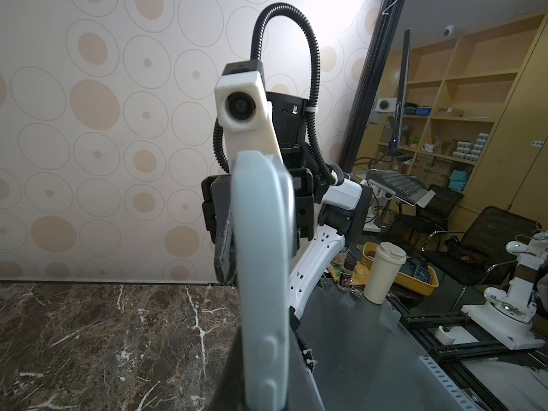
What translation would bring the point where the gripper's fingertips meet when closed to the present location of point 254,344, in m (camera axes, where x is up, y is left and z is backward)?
(0.015, 0.000, 0.030)

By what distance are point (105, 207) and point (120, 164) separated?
12.4 cm

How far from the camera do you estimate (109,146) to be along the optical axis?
0.57 metres

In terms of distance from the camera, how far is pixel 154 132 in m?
0.59

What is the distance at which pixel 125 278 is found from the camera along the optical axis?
697 millimetres

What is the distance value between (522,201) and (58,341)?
147.78 inches

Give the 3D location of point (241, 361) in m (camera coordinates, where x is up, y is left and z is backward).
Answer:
(-0.045, 0.010, -0.071)

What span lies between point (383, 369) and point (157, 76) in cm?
86.9

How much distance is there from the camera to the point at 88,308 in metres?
0.53

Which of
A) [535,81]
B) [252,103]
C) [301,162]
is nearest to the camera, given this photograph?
[252,103]

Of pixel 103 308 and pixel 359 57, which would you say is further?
pixel 359 57

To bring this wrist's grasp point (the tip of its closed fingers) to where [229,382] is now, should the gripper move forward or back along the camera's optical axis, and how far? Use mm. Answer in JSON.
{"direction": "back", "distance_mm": 28}

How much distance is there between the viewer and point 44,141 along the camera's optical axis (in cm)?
52.6

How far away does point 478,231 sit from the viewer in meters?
2.36

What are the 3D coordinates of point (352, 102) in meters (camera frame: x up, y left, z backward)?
(0.291, -0.234, -0.708)

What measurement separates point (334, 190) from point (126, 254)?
63.0cm

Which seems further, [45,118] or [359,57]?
[359,57]

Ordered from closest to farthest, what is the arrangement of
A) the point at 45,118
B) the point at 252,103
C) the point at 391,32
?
the point at 252,103
the point at 45,118
the point at 391,32

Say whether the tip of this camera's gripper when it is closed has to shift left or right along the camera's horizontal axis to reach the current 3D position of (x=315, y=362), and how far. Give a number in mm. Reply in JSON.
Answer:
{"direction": "right", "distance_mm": 103}

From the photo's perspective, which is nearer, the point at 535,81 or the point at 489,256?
the point at 489,256

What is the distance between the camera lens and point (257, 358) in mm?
64

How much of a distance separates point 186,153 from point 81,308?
0.44 metres

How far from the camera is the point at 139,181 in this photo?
24.24 inches

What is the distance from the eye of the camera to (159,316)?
1.827ft

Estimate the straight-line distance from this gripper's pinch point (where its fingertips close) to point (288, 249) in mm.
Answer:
53

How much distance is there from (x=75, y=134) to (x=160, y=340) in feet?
1.66

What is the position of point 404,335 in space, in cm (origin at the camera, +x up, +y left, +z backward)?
(-36.1, -38.5, -70.5)
